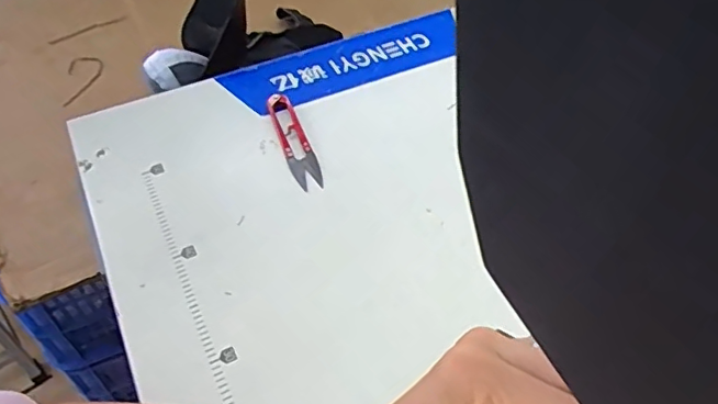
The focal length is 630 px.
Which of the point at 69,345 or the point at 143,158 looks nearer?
the point at 143,158

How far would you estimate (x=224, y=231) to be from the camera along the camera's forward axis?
533mm

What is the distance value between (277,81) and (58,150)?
1.042ft

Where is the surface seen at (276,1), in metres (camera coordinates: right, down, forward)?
(-0.132, -0.319, 1.007)

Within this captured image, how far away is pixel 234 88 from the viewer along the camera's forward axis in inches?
25.64

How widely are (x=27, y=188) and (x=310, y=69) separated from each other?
0.348m

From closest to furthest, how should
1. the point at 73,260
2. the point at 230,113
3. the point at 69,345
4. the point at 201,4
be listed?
the point at 230,113 < the point at 73,260 < the point at 201,4 < the point at 69,345

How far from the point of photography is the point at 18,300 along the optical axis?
0.637 m

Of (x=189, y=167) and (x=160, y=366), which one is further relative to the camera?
(x=160, y=366)

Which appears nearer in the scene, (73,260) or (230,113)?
(230,113)

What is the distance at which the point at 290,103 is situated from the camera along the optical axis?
630 mm

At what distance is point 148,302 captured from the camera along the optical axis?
2.085 ft

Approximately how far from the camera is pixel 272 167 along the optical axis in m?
0.565

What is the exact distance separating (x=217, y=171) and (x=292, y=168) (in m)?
0.066

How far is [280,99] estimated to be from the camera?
2.058 feet

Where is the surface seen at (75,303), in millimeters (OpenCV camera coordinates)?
(-383, 137, 853)

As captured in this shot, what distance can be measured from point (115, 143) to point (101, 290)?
353 mm

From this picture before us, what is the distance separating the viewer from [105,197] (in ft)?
1.797

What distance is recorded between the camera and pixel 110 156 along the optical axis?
1.867 feet

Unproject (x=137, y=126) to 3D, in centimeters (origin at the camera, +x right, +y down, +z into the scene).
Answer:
(-20.7, -7.0, 59.1)

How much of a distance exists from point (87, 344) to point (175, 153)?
47.5 centimetres

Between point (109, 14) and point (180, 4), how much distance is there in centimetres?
10.0

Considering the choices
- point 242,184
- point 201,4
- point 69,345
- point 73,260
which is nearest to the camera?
point 242,184
